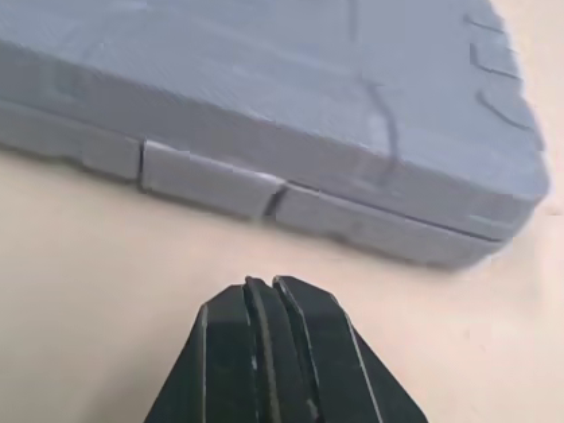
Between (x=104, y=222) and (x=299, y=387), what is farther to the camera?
(x=104, y=222)

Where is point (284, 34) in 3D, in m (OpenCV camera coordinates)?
(0.000, -0.054, 0.166)

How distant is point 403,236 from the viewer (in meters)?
0.164

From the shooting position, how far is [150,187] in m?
0.157

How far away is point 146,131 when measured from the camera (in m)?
0.143

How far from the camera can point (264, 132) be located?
14.1cm

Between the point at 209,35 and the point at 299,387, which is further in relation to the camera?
the point at 209,35

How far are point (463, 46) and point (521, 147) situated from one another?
0.052m

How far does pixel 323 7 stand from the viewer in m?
0.188

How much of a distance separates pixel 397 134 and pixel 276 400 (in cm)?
10.5

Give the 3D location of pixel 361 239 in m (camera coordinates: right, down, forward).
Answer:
(0.024, 0.009, 0.167)

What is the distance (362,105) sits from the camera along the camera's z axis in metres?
0.154

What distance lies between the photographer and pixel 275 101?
5.63 inches

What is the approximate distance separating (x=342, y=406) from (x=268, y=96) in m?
0.099

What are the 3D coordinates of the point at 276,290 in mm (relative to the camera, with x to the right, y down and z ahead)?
(-1, 12, 83)

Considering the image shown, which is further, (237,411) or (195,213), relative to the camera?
(195,213)

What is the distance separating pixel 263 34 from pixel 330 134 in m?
0.043

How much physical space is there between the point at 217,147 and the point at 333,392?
95mm

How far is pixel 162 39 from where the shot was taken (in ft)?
0.475

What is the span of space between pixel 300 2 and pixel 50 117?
94mm

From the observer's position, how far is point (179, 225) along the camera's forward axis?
15.4 cm
